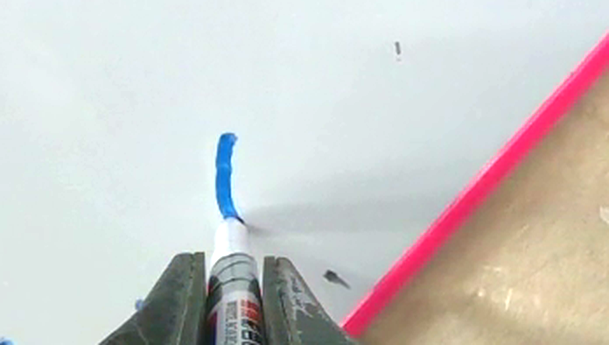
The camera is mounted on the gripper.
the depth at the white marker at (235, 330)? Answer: 0.102 meters
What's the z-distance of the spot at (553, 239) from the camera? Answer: 0.201 meters
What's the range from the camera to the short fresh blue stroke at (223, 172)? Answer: 0.185 meters
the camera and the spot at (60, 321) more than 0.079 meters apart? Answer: Yep
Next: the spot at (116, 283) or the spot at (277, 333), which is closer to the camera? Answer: The spot at (277, 333)
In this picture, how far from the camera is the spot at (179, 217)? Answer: 0.188 meters
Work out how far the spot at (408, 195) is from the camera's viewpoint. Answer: 0.191 meters
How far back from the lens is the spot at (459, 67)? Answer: 0.182 meters
